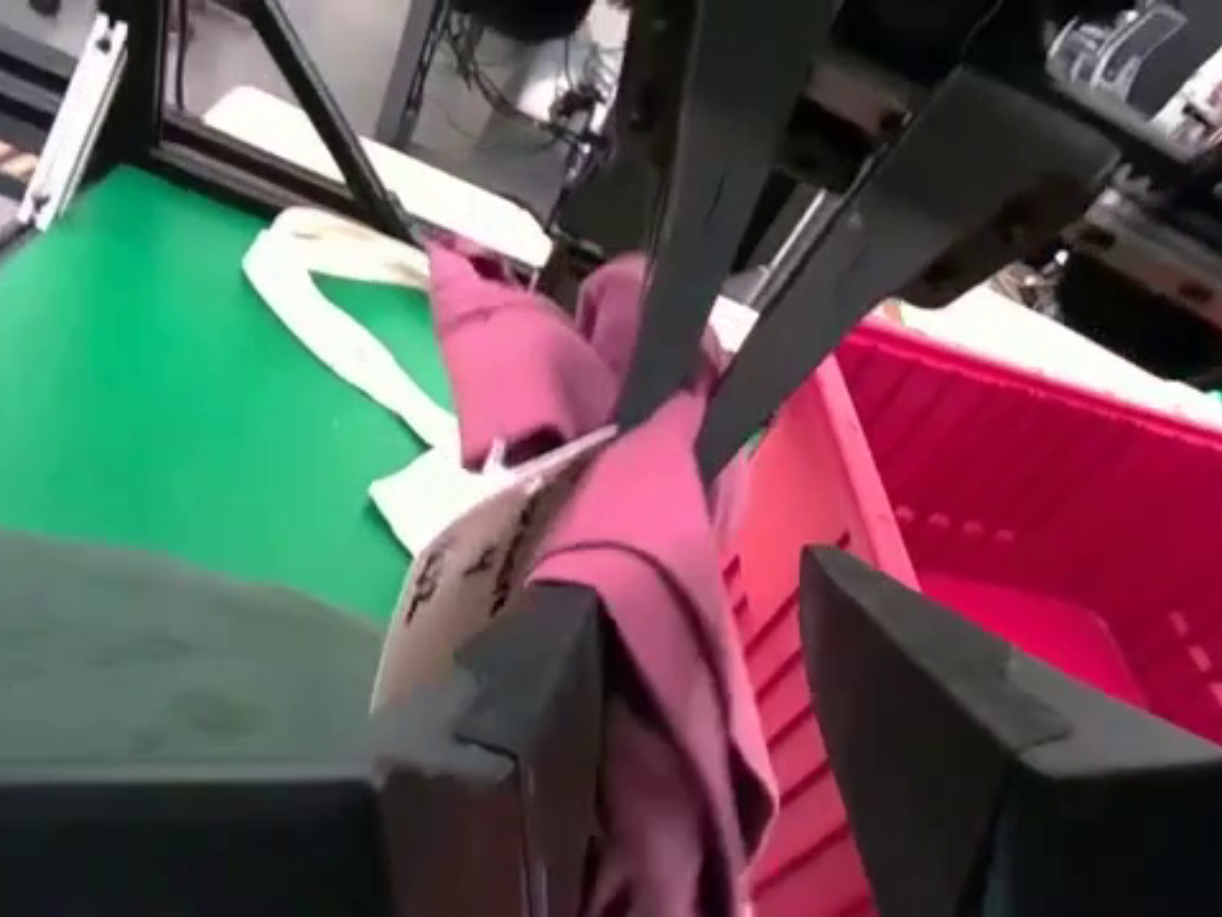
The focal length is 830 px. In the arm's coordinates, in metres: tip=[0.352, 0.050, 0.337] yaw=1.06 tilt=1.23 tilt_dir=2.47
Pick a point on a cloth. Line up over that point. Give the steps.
Cloth: at (540, 368)
Spot straight below the gripper: (690, 598)
Error right in the image ≈ -0.022 m
Error up in the image ≈ 0.047 m
Image right, in the arm's axes = (cos(yaw), sin(yaw)) = (cos(1.06), sin(1.06)) = (0.489, 0.872)
Image up, in the arm's axes = (-sin(yaw), cos(yaw)) = (-0.872, 0.489)
Move = error right * image right + error up * image up = -0.022 * (0.489, 0.872) + 0.047 * (-0.872, 0.489) = (-0.052, 0.004) m
New position = tip + move = (0.352, 0.050) + (-0.052, 0.004) = (0.300, 0.054) m
Length of the move = sqrt((-0.052)^2 + 0.004^2) = 0.052 m
Lined up already (within 0.02 m)? 0.052 >= 0.02, so no
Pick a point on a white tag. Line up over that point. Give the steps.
White tag: at (467, 571)
Spot straight below the gripper: (690, 598)
Error right in the image ≈ -0.026 m
Error up in the image ≈ 0.012 m
Image right, in the arm's axes = (cos(yaw), sin(yaw)) = (cos(1.06), sin(1.06)) = (0.489, 0.872)
Image up, in the arm's axes = (-sin(yaw), cos(yaw)) = (-0.872, 0.489)
Move = error right * image right + error up * image up = -0.026 * (0.489, 0.872) + 0.012 * (-0.872, 0.489) = (-0.023, -0.017) m
New position = tip + move = (0.352, 0.050) + (-0.023, -0.017) = (0.329, 0.033) m
Length of the move = sqrt((-0.023)^2 + (-0.017)^2) = 0.029 m
Lined up already (within 0.02 m)? 0.029 >= 0.02, so no
